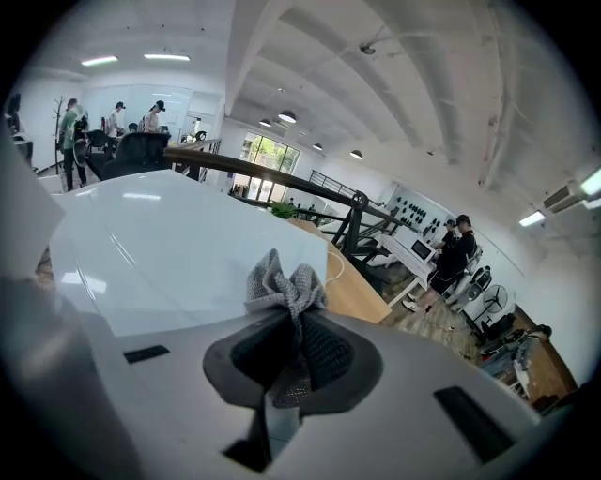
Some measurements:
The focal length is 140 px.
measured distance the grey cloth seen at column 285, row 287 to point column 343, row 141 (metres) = 8.41
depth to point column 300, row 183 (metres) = 1.02
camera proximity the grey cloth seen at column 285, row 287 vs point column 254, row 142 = grey cloth seen at column 285, row 287
